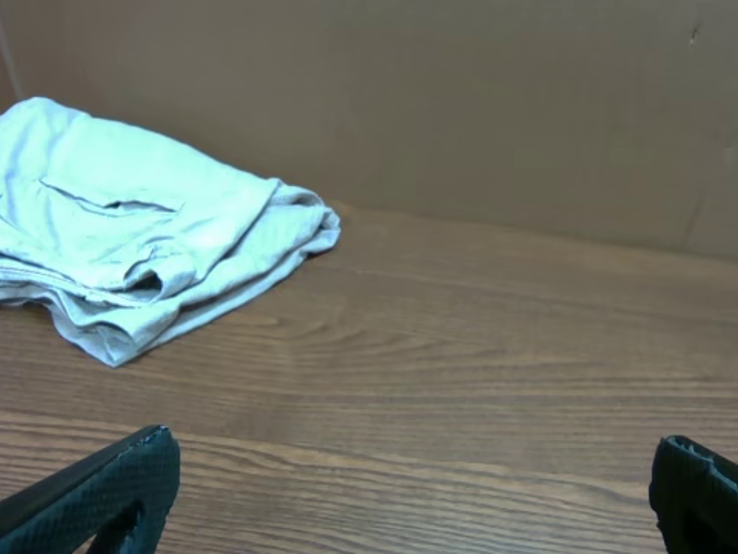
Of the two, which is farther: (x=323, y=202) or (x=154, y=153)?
(x=323, y=202)

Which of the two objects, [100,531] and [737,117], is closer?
[100,531]

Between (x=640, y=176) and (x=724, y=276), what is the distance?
6.40 inches

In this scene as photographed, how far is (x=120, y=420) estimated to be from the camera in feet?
0.998

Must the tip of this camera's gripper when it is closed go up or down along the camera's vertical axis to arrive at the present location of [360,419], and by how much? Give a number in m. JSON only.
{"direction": "down", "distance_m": 0.057}

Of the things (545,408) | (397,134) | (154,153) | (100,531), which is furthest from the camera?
(397,134)

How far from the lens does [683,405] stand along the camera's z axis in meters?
0.361

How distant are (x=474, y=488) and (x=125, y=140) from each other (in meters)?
0.457

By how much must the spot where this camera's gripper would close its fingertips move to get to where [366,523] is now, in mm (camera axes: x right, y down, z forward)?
(-9, 94, 165)

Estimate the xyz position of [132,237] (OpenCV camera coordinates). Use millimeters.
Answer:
(-186, -31, 416)

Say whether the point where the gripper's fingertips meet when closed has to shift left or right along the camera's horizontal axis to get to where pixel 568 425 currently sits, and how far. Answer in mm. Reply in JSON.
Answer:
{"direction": "right", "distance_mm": 129}

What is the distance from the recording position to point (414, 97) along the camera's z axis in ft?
1.781

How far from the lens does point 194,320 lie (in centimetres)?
38.1

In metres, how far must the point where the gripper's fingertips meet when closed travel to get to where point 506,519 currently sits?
0.211

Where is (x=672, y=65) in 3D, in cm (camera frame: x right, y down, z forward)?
(32.3, -22.6, 49.9)

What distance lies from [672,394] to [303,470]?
289mm

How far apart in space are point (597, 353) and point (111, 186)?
0.450m

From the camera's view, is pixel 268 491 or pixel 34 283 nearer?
pixel 268 491

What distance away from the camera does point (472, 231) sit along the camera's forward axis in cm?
59.1

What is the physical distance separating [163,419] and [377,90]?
0.393 meters

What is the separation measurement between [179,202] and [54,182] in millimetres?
114

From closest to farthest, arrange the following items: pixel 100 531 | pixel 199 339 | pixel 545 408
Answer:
1. pixel 100 531
2. pixel 545 408
3. pixel 199 339

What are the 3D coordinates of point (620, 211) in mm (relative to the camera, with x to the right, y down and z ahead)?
(313, -81, 593)

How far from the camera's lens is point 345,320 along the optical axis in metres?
0.411

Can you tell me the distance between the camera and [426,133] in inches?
22.16

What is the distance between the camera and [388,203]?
2.018 ft

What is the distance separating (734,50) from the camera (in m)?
0.486
